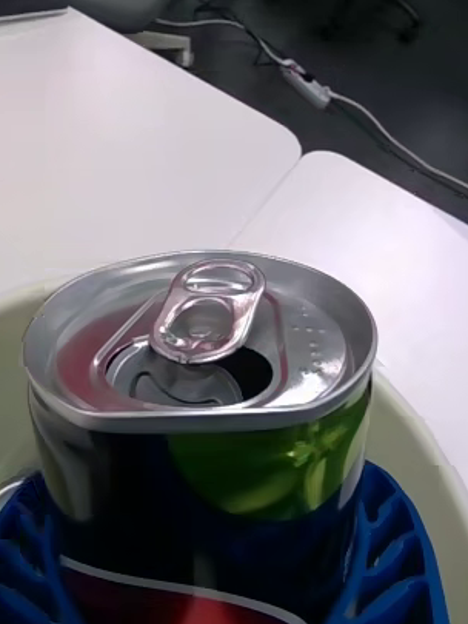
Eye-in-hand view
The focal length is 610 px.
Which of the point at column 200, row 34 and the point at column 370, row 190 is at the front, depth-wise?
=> point at column 370, row 190
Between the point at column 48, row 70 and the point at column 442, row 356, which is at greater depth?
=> point at column 48, row 70
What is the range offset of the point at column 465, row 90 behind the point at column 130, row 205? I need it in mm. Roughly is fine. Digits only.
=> 1745
